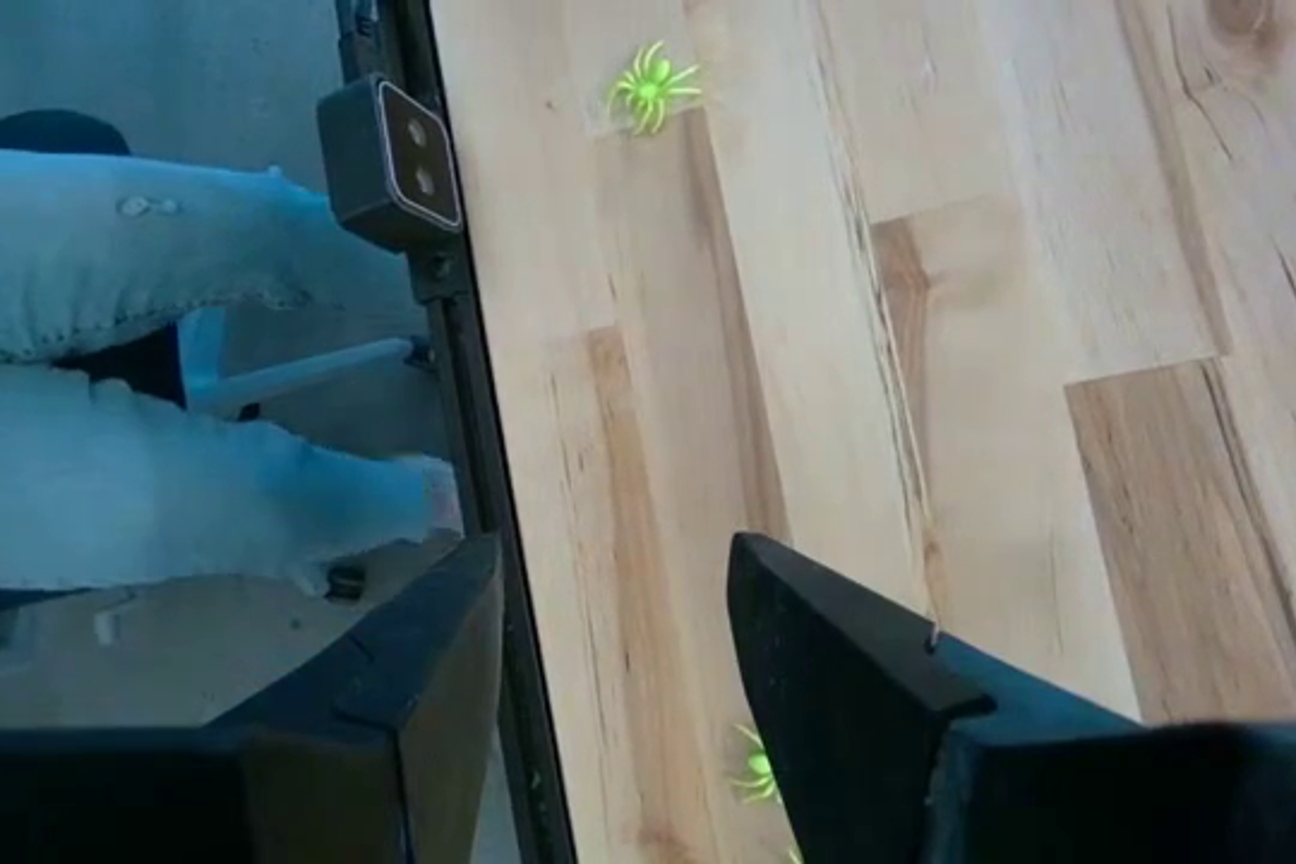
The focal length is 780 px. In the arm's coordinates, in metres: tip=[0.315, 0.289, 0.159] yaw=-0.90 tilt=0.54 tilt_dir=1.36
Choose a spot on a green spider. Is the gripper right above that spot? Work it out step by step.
Green spider: pixel (654, 87)
Spot straight below the gripper: (759, 508)
Offset right in the image ≈ -0.034 m
Offset up in the image ≈ 0.150 m
Image right, in the arm's axes = (cos(yaw), sin(yaw)) = (cos(-0.90), sin(-0.90)) = (0.622, -0.783)
Image up, in the arm's axes = (-sin(yaw), cos(yaw)) = (0.783, 0.622)
Move = offset right × image right + offset up × image up = -0.034 × (0.622, -0.783) + 0.150 × (0.783, 0.622) = (0.096, 0.120) m
Goal = tip + move = (0.315, 0.289) + (0.096, 0.120) = (0.411, 0.409) m
Distance to move = √(0.096² + 0.120²) = 0.154 m
Lined up (within 0.02 m)? 0.154 ≥ 0.02, so no
